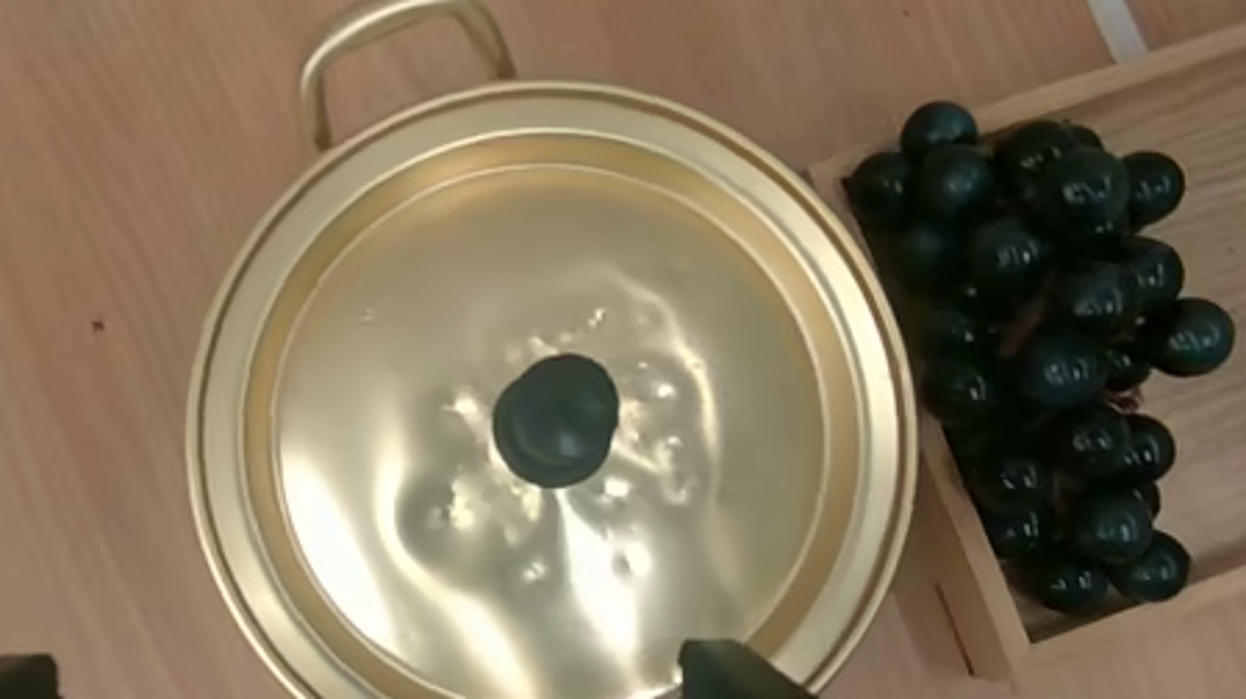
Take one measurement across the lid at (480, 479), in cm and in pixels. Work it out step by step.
Real span ≈ 17.1 cm
Edges: (246, 631), (850, 241)
Span in the image = √((850 - 246)² + (631 - 241)²) = 719 px
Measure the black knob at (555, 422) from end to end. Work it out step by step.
Real span ≈ 3.1 cm
Edges: (555, 356), (555, 489)
Span in the image = 489 - 356 = 133 px
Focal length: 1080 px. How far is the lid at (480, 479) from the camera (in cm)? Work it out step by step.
Distance = focal length · real span / span in the image = 1080 · 17.1 / 719 = 25.7 cm
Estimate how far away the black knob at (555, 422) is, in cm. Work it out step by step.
Distance = focal length · real span / span in the image = 1080 · 3.1 / 133 = 25.2 cm
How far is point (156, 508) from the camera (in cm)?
32.4
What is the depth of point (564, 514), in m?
0.252
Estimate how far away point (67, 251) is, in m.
0.334
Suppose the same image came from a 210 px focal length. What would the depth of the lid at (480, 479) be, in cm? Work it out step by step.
Distance = focal length · real span / span in the image = 210 · 17.1 / 719 = 5.0 cm
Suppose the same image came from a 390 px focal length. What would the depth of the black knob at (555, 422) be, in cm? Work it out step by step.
Distance = focal length · real span / span in the image = 390 · 3.1 / 133 = 9.1 cm
